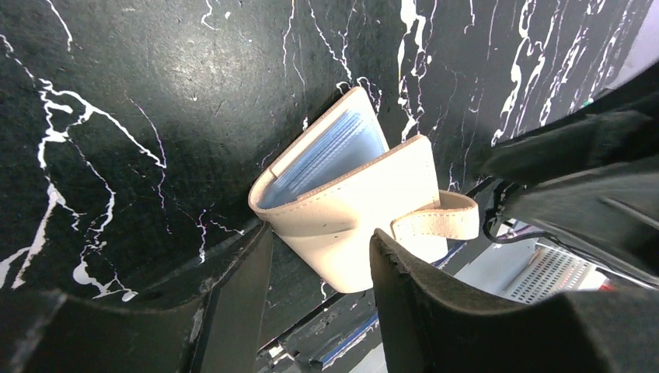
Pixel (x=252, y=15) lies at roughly 4.5 inches from the camera.
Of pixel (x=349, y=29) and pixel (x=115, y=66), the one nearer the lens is pixel (x=115, y=66).
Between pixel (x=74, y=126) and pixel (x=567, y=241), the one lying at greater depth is pixel (x=567, y=241).
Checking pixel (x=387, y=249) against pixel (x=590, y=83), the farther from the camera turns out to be pixel (x=590, y=83).
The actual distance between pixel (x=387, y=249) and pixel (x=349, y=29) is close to 3.8 inches.
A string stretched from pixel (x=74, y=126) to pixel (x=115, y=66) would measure 0.8 inches.
